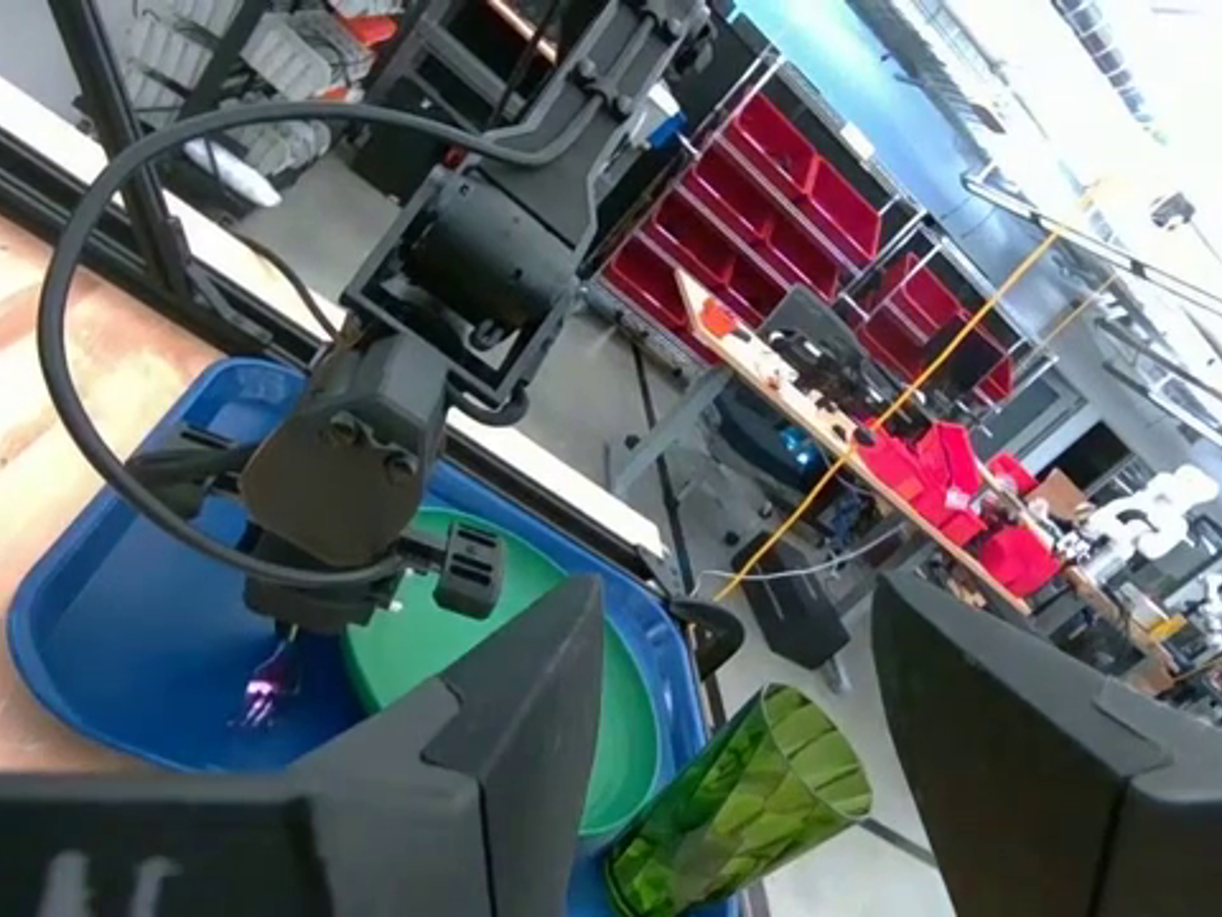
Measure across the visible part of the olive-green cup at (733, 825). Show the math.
Real span: about 7.3 cm
Endpoints: (679, 771), (775, 867)
Apparent span = sqrt((775 - 679)^2 + (867 - 771)^2) = 136 px
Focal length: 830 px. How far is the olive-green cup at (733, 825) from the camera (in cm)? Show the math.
Distance = focal length * real span / apparent span = 830 * 7.3 / 136 = 44.6 cm
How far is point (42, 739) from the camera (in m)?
0.331
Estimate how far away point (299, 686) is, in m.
0.435
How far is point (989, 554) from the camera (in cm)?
296.4
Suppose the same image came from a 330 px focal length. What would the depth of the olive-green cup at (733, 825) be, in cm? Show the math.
Distance = focal length * real span / apparent span = 330 * 7.3 / 136 = 17.7 cm
